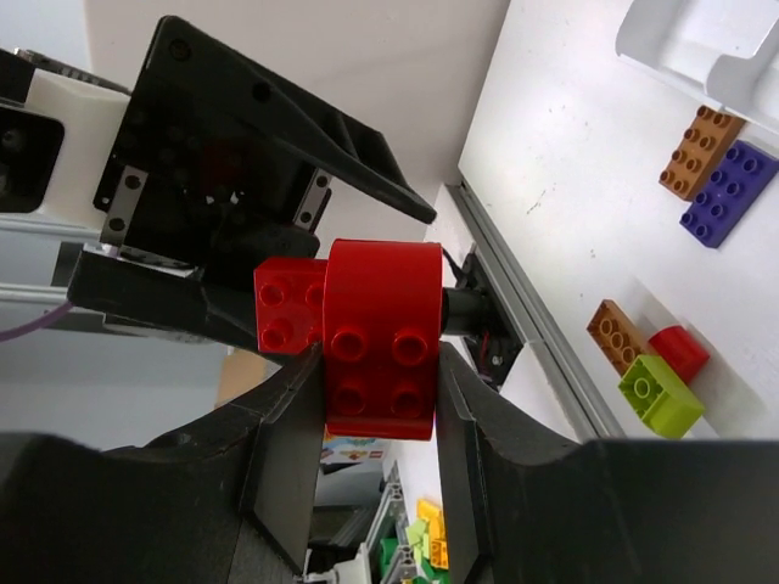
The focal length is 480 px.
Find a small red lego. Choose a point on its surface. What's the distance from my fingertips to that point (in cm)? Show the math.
Where the fingertips would meet: at (381, 349), depth ≈ 14.9 cm
Small red lego: at (382, 285), depth ≈ 12.7 cm
Ahead = object depth - fingertip depth = 12.7 - 14.9 = -2.2 cm
Right of the fingertips ≈ 0.1 cm
Down from the fingertips ≈ -2.0 cm
Total distance = √(ahead² + right² + down²) = √((-2.2)² + 0.1² + (-2.0)²) = 3.0 cm
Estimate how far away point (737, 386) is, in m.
0.295
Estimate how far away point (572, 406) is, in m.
0.446
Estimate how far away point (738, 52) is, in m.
0.313
